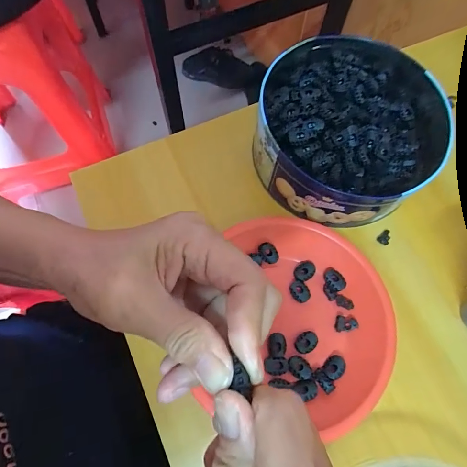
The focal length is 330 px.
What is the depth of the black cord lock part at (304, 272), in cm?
33.5
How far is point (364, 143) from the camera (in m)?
0.33
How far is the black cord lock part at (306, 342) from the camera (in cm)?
31.1
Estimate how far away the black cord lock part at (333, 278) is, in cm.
32.9
